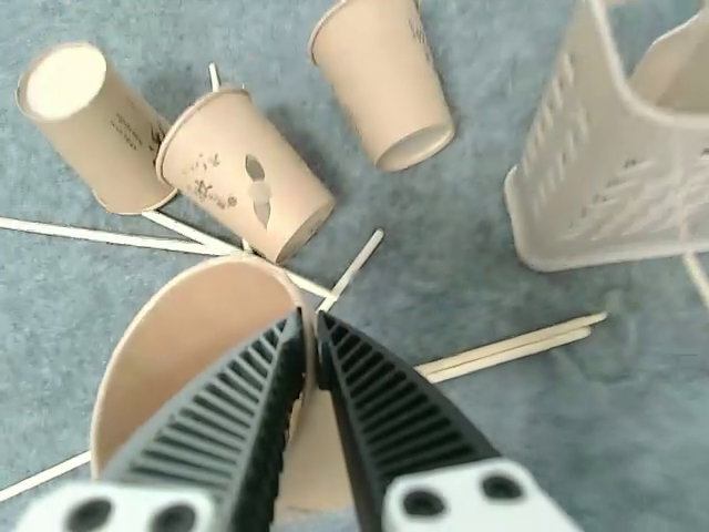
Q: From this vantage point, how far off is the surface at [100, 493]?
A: ~74mm.
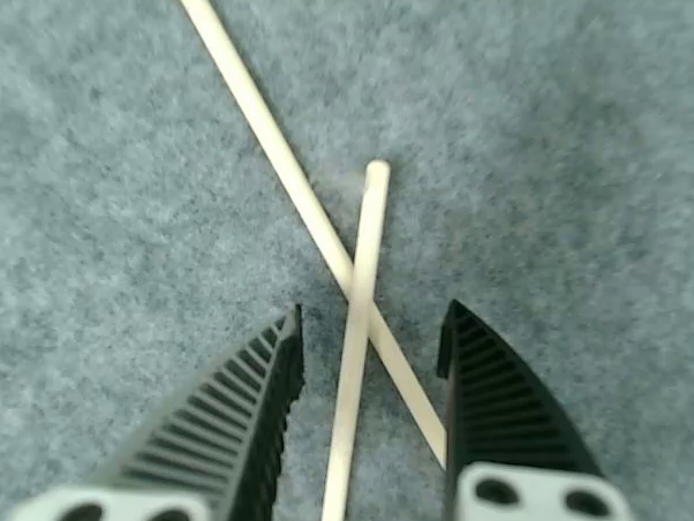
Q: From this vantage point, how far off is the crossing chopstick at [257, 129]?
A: ~130mm.
